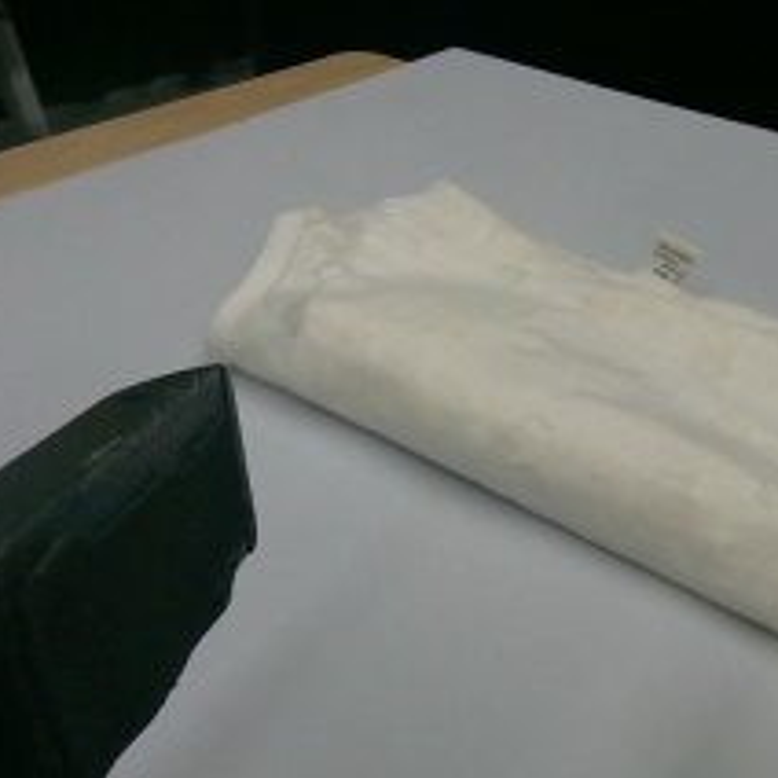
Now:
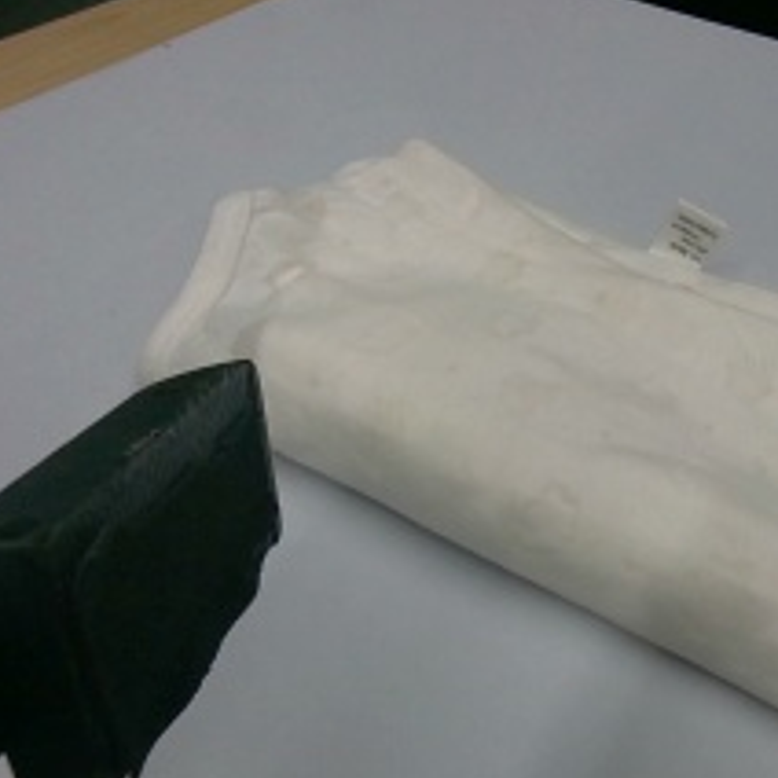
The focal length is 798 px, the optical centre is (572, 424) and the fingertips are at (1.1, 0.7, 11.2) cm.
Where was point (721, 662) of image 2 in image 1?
[667, 562]
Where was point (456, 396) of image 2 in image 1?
[460, 352]
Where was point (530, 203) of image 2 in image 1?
[536, 235]
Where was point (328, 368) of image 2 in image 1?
[358, 330]
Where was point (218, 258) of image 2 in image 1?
[275, 255]
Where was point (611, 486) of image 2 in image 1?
[580, 417]
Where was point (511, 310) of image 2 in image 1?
[512, 302]
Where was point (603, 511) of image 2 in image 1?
[572, 435]
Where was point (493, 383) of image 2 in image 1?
[491, 346]
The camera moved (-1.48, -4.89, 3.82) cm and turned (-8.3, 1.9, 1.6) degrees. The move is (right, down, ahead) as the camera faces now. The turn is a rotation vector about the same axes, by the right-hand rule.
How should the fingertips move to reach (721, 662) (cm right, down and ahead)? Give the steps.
Same point in image 1: (667, 562)
Lens distortion: small
Corrected for the turn = (667, 562) rotated by (8.3, -1.9, -1.6) degrees = (641, 443)
Shift in y = 443 - 662 = -219 px
Pixels from centre = 443 - 424 = 19 px
Depth = (focal length * move down - pixels from centre * move ahead) / shift = (798 * (-4.89) - 19 * 3.82) / (-219) = (-3902.22 - 72.58) / (-219) = -3974.8 / (-219) = 18.1 cm
Right of the camera = (x - centre x) * depth / focal length = (721 - 572) * 18.1 / 798 = 3.4 cm
Down from the camera = (y - centre y) * depth / focal length = (662 - 424) * 18.1 / 798 = 5.4 cm
From the fingertips = (right, down, depth) - fingertips = (3.4, 5.4, 18.1) - (1.1, 0.7, 11.2) = (2.3, 4.7, 6.9) cm
Is that point where the fingertips would close? no
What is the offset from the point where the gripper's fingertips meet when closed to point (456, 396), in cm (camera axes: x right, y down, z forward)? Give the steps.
Same point in image 1: (460, 352)
Lens distortion: small
Corrected for the turn = (460, 352) rotated by (8.3, -1.9, -1.6) degrees = (426, 236)
Shift in y = 236 - 396 = -160 px
Pixels from centre = 236 - 424 = -188 px
Depth = (focal length * move down - pixels from centre * move ahead) / shift = (798 * (-4.89) - (-188) * 3.82) / (-160) = (-3902.22 - (-718.16)) / (-160) = -3184.06 / (-160) = 19.9 cm
Right of the camera = (x - centre x) * depth / focal length = (456 - 572) * 19.9 / 798 = -2.9 cm
Down from the camera = (y - centre y) * depth / focal length = (396 - 424) * 19.9 / 798 = -0.7 cm
From the fingertips = (right, down, depth) - fingertips = (-2.9, -0.7, 19.9) - (1.1, 0.7, 11.2) = (-4.0, -1.4, 8.7) cm
Is that point where the fingertips would close? no
